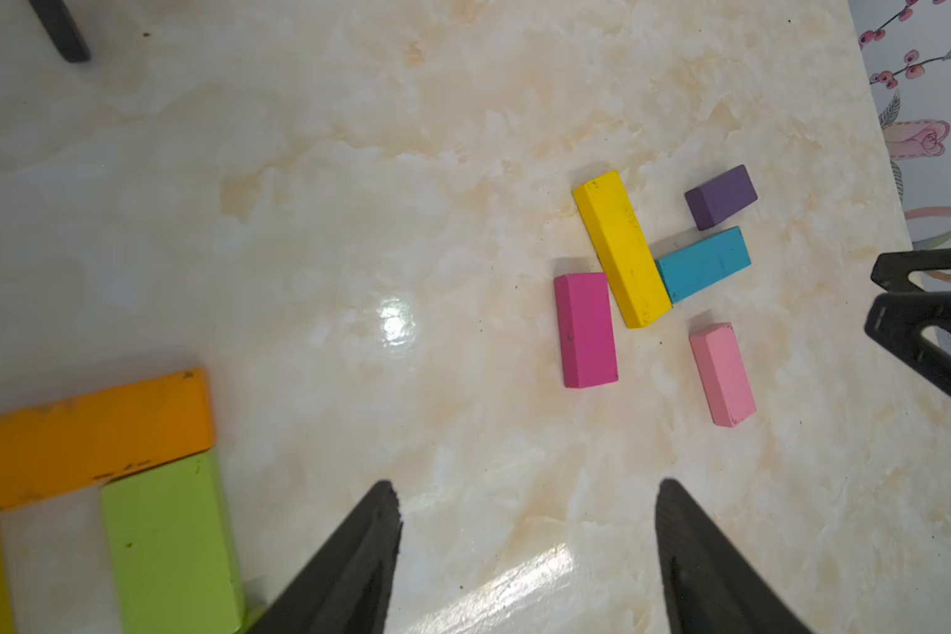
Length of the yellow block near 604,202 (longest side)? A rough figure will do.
4 inches
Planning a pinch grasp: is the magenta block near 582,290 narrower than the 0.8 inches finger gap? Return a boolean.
False
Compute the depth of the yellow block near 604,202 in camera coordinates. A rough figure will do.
10 inches
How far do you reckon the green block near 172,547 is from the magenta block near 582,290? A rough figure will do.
8 inches
